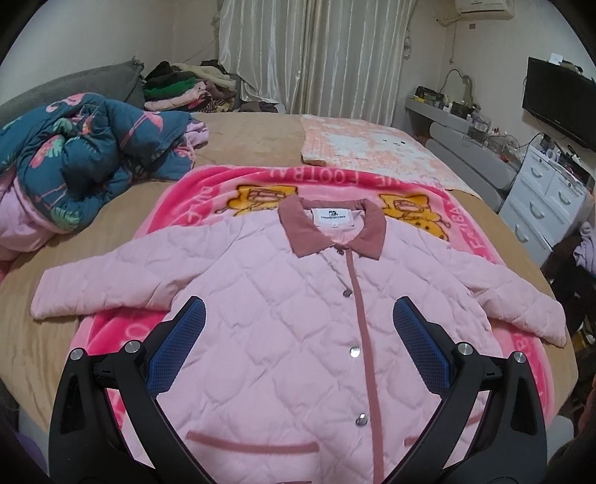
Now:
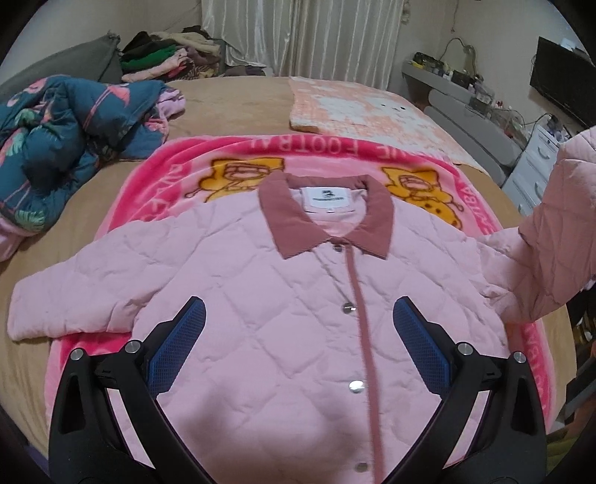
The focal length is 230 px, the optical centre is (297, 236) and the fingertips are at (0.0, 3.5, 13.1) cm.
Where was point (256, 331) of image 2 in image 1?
[276, 306]
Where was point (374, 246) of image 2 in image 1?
[369, 250]
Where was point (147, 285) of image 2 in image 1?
[189, 271]
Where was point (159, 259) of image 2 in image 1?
[198, 253]
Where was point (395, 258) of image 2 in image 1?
[386, 260]
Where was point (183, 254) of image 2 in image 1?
[219, 251]
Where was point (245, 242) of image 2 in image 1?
[268, 245]
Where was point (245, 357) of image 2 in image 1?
[266, 324]
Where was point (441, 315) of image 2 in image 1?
[426, 301]
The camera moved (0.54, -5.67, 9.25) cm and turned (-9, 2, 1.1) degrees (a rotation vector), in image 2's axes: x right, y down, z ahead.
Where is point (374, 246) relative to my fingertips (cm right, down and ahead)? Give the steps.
Same point in image 1: (369, 250)
Lens distortion: small
Corrected for the turn = (369, 250) rotated by (9, -2, -1.1) degrees = (360, 213)
Disparity in y = 213 - 246 = -33 px
Pixels from centre = 213 - 236 = -23 px
Depth = (focal length × move down - pixels from centre × move ahead) / disparity = (230 × (-5.67) - (-23) × 9.25) / (-33) = (-1304.1 - (-212.75)) / (-33) = -1091.35 / (-33) = 33.1 cm
Right of the camera ≈ 11.5 cm
Down from the camera ≈ 1.4 cm
From the fingertips = (right, down, depth) - fingertips = (11.5, 1.4, 33.1) - (0.0, 3.5, 13.1) = (11.5, -2.1, 20.0) cm
If I closed now, would that point be between the fingertips? no
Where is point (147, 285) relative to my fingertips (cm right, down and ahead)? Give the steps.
Same point in image 1: (189, 271)
Lens distortion: too large to triangulate
Depth ≈ 24.5 cm
Right of the camera ≈ -19.2 cm
Down from the camera ≈ 6.3 cm
From the fingertips = (right, down, depth) - fingertips = (-19.2, 6.3, 24.5) - (0.0, 3.5, 13.1) = (-19.2, 2.8, 11.4) cm
If I closed now, would that point be between the fingertips? no
